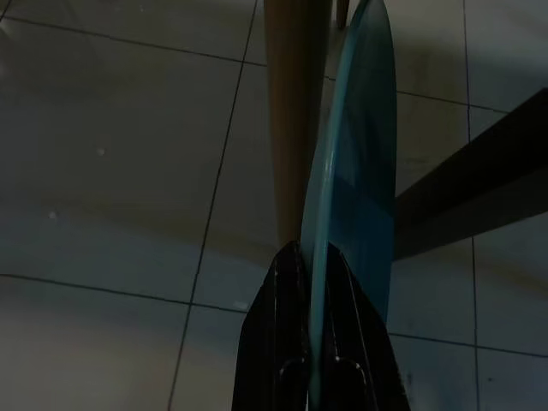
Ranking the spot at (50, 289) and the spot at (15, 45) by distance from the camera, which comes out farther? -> spot at (15, 45)
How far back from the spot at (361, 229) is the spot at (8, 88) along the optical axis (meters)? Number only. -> 0.641
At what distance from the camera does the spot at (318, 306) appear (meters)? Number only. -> 0.075
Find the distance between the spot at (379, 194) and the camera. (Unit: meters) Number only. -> 0.190
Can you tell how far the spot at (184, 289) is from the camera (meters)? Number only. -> 0.671
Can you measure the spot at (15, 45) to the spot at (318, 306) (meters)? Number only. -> 1.076
